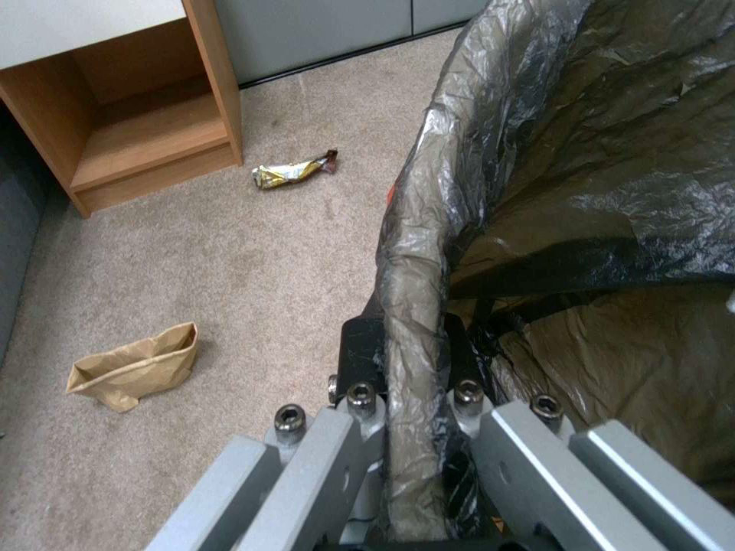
<question>Determine whether the gold wrapper seen at (295, 170) is positioned at a distance of less than 54 centimeters from the camera. Return a boolean.</question>
<answer>False</answer>
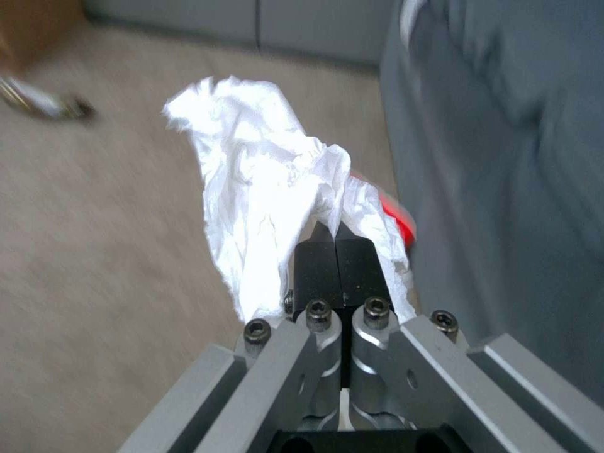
<question>Determine whether the surface at (537, 114) is positioned at a distance of less than 14 centimeters from the camera. Return a boolean.</question>
<answer>False</answer>
